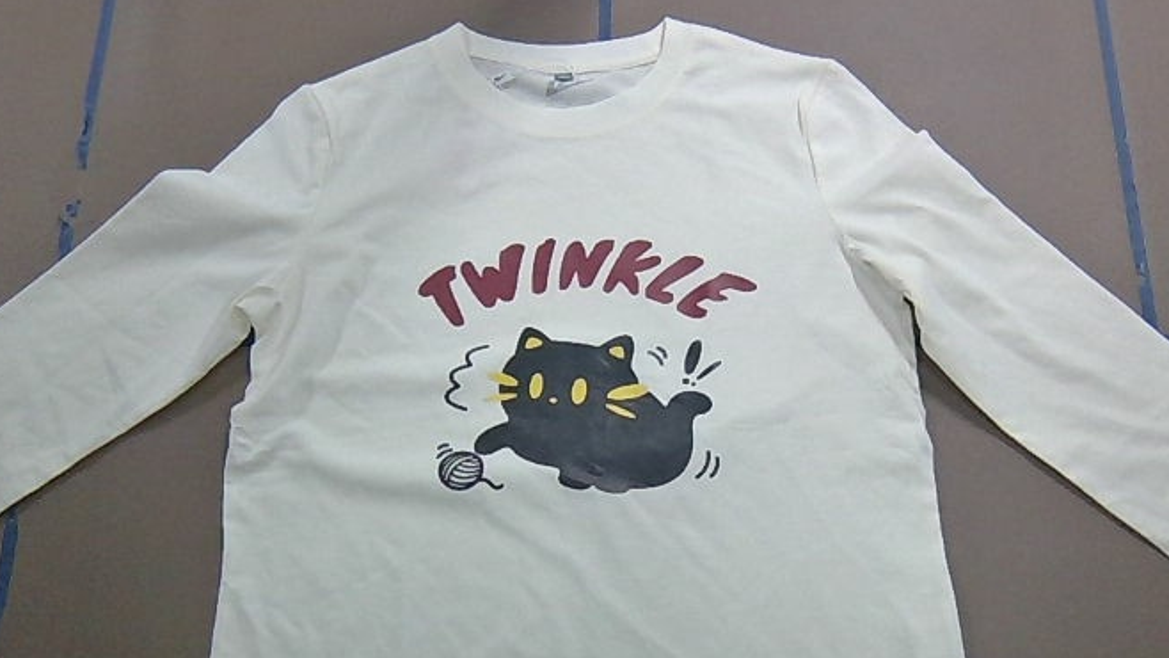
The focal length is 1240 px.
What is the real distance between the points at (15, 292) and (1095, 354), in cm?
78.5
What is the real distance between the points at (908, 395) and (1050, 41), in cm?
34.4
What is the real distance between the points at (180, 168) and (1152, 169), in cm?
73.8
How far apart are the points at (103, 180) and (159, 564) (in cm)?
31.3
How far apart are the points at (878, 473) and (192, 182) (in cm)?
54.2
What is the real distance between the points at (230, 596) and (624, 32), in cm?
53.8
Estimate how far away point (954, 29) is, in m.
1.006
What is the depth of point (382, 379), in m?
0.884
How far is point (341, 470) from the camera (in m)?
0.855
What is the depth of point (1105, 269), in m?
0.928
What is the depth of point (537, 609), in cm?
82.6
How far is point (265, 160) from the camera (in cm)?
94.5
